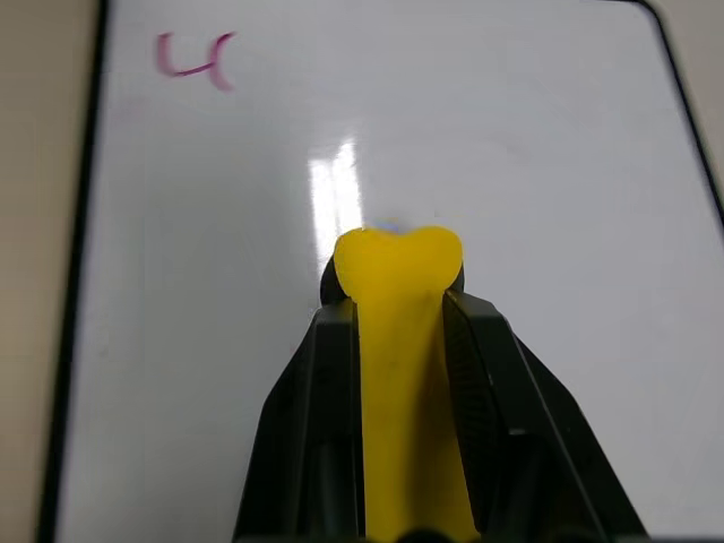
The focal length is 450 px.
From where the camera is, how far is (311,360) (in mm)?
71

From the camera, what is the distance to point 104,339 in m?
0.111

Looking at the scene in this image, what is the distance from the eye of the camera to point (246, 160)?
5.18 inches

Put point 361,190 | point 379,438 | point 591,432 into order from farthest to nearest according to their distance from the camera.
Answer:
point 361,190
point 379,438
point 591,432

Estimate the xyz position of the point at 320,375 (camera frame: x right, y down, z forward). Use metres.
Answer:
(-0.005, 0.016, 0.069)

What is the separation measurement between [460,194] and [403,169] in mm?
20

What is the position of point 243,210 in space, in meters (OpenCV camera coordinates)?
(-0.032, -0.017, 0.127)

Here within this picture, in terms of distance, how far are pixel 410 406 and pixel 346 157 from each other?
0.254 ft

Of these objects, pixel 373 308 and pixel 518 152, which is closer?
pixel 373 308

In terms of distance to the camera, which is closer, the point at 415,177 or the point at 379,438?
the point at 379,438

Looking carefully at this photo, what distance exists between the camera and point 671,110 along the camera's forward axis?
17.1 centimetres

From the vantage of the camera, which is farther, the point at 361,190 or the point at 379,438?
the point at 361,190

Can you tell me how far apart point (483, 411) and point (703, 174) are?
0.516 feet

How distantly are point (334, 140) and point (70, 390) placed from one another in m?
0.098

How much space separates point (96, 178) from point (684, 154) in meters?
0.201

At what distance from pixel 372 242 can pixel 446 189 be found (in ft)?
0.154

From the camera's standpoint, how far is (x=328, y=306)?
94 millimetres

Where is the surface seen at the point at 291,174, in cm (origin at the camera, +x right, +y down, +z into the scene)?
(-1.9, -2.9, 13.3)

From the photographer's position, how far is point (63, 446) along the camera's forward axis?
0.339ft

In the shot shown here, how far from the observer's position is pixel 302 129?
137mm

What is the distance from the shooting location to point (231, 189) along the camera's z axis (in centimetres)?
12.8

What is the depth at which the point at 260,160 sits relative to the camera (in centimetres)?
13.2

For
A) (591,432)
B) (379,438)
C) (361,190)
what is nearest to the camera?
(591,432)
